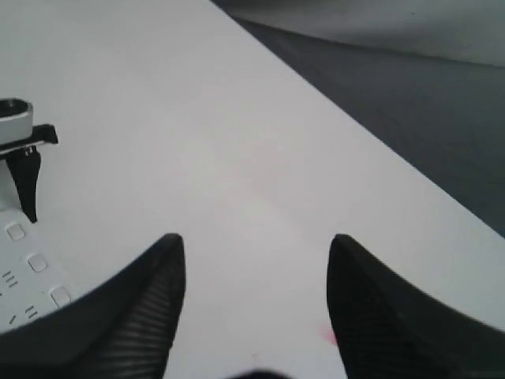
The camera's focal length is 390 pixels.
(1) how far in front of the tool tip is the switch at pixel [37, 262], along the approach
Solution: around 22.5 cm
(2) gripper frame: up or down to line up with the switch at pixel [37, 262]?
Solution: down
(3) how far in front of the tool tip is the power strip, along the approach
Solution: around 20.6 cm
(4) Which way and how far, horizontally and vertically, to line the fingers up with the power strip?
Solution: 19.9 cm to the left, 15.1 cm down
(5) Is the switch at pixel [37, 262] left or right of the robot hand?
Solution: left
